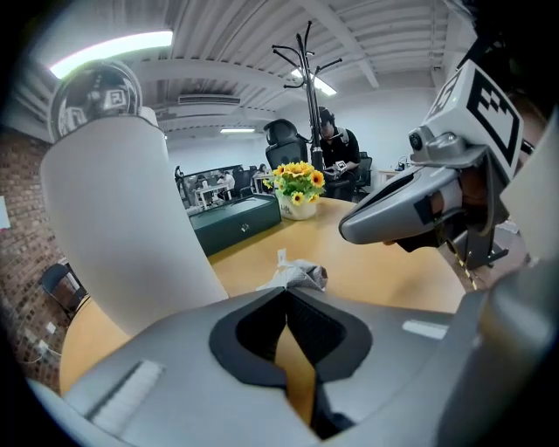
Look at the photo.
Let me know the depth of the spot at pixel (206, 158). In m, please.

Approx. 3.86 meters.

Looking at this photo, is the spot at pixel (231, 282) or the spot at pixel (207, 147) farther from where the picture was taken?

The spot at pixel (207, 147).

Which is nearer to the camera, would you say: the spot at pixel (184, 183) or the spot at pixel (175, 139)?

The spot at pixel (175, 139).

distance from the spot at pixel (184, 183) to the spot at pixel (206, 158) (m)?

Approx. 1.19 meters.

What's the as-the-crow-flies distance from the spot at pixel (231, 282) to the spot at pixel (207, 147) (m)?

Approx. 5.03 meters.

